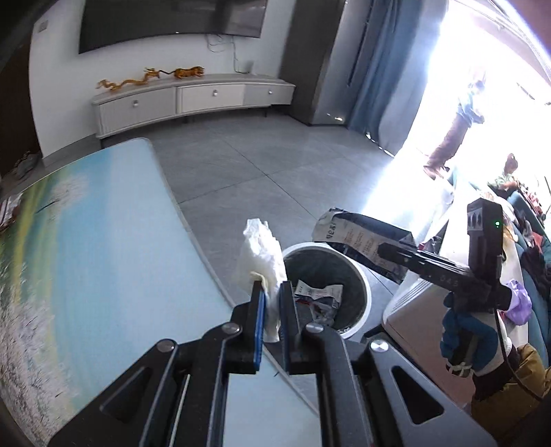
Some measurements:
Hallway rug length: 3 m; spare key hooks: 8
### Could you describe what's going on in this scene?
Two black grippers are working beside a pale, glossy table in a room with a grey tiled floor. One holds a crumpled white tissue and the other, gripped by a blue-gloved hand, holds a dark wrapper near a round white bin. A white cabinet stands below a dark screen at the back, and bright light comes in beside a curtain on the right.

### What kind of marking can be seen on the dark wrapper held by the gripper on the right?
Pale printed lettering

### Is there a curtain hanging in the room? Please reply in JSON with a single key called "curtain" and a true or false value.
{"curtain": true}

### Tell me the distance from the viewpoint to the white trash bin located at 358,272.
47.7 centimeters

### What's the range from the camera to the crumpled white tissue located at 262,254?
12.5 centimeters

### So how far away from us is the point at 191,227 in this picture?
80.3 centimeters

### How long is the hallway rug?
The hallway rug is 3 m long.

